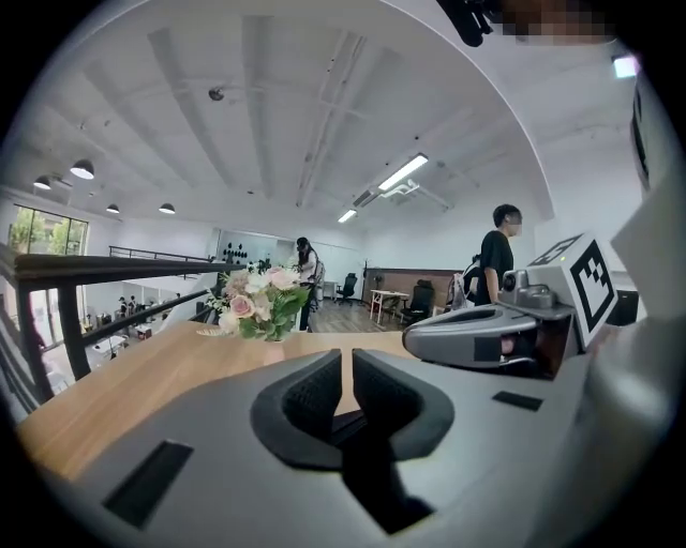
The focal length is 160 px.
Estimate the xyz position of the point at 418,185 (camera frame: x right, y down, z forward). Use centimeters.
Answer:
(133.5, -152.7, 251.7)

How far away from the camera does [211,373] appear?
319 millimetres

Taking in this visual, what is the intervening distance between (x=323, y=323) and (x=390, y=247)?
302.5 cm

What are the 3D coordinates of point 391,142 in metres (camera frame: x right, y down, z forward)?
(0.857, -2.282, 2.347)

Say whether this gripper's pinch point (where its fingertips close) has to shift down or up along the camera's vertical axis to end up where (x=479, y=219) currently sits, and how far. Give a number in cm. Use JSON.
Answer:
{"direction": "up", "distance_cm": 102.3}

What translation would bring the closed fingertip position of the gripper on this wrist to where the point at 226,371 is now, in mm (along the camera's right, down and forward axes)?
(-329, 225, 235)

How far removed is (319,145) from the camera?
253.4 cm

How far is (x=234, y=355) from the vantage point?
43.0 centimetres

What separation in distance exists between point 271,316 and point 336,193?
4.875 metres

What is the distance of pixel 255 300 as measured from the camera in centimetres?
26.9

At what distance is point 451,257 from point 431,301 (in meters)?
1.036

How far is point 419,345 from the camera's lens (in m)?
0.109

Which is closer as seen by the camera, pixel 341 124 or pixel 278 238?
pixel 341 124

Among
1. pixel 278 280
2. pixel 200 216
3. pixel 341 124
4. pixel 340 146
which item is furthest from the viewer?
pixel 200 216

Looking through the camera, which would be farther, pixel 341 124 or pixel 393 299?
pixel 393 299

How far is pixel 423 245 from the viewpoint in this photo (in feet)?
12.042

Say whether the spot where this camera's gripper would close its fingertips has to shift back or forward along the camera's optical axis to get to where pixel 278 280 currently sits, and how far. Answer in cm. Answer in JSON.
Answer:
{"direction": "forward", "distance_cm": 16.7}

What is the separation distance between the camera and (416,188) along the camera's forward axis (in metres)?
2.580

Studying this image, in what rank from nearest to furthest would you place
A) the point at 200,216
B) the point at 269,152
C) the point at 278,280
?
1. the point at 278,280
2. the point at 269,152
3. the point at 200,216

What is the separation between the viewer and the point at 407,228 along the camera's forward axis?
4212 millimetres

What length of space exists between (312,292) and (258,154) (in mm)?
3333

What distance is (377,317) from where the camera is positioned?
146.62 inches

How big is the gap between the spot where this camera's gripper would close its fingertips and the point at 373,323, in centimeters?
374.6

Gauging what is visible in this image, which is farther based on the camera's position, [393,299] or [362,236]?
[362,236]

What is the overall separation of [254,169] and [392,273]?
4930 mm

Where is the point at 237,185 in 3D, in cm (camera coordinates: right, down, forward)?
(-358.2, -291.6, 451.8)

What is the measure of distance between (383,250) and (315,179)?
2941mm
